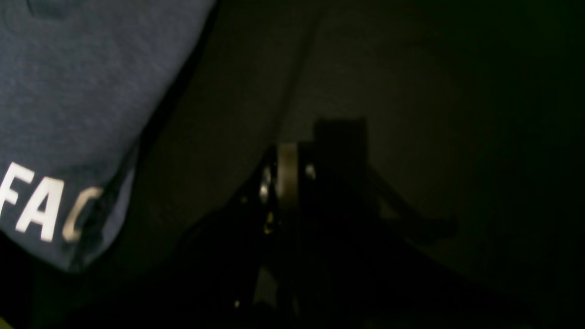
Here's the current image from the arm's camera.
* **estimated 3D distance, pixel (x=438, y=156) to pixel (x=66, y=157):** 10.6 in
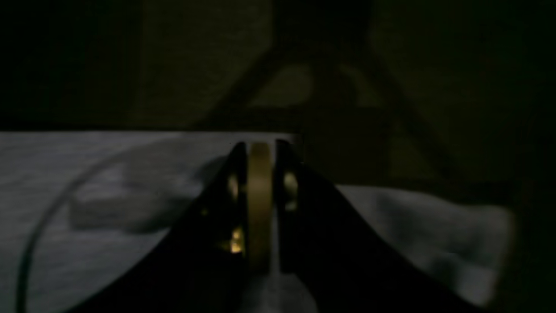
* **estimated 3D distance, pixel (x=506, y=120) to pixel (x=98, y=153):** 6.5 in
